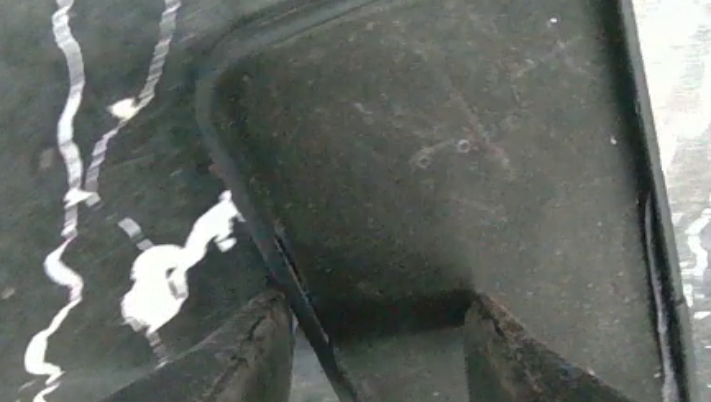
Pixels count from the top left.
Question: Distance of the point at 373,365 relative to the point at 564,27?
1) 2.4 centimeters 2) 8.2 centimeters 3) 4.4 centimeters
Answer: 2) 8.2 centimeters

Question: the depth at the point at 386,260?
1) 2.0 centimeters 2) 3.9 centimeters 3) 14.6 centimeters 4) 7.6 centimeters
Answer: 3) 14.6 centimeters

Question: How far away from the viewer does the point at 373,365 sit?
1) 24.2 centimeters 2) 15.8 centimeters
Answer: 2) 15.8 centimeters

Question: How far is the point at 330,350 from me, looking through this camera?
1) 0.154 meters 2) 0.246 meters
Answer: 1) 0.154 meters

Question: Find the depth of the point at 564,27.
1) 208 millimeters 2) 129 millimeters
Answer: 2) 129 millimeters

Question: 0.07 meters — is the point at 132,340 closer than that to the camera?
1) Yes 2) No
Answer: 2) No

